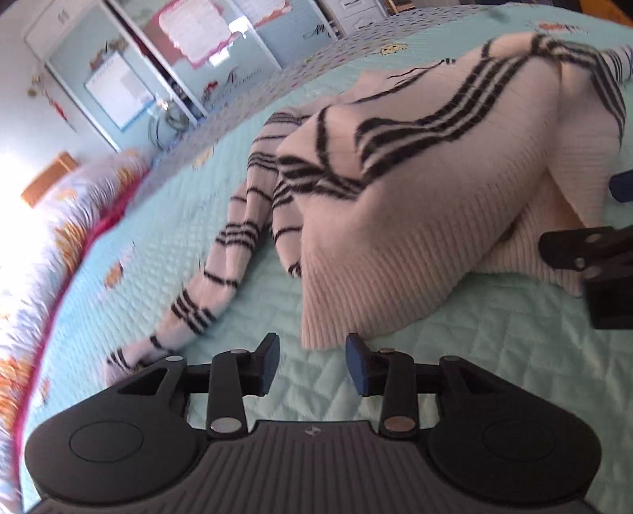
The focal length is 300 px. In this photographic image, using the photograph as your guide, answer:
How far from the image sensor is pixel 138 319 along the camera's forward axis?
0.315m

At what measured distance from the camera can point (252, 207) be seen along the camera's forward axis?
0.238 m

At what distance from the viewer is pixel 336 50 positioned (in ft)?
2.941

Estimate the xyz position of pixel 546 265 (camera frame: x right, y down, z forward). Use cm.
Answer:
(11.1, -0.2, 10.7)

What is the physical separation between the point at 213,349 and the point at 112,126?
2.519 meters

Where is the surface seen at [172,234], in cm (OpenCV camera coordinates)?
(-22.0, -5.4, 42.7)

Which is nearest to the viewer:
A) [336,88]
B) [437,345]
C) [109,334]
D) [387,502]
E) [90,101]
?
[387,502]

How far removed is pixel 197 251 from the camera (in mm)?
333

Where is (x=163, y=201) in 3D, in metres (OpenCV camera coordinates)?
(-0.348, -0.158, 0.620)

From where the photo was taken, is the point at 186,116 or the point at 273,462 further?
the point at 186,116

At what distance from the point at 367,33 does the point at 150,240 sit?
1168 millimetres

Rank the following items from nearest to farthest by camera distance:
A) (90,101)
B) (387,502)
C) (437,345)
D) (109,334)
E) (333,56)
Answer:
(387,502) → (437,345) → (109,334) → (333,56) → (90,101)

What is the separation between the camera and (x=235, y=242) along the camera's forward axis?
23.5 cm

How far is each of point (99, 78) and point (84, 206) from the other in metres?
1.679

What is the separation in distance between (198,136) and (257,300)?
3.560 feet

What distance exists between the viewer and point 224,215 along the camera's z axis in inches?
13.90

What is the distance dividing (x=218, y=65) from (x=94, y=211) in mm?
1556

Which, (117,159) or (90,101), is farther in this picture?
(90,101)

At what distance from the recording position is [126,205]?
3.362ft

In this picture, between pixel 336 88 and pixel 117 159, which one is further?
pixel 117 159

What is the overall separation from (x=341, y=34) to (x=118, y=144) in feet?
6.498

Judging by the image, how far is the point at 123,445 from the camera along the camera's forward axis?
0.046 metres

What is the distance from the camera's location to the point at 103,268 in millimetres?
575
